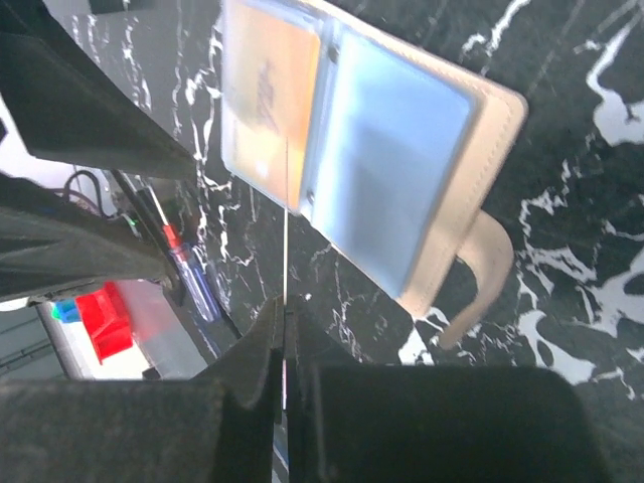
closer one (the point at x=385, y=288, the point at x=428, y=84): The point at x=428, y=84
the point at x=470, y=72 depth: 5.4 in
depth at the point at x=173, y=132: 13.4 in
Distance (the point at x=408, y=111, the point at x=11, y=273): 6.1 in
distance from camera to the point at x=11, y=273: 6.1 in
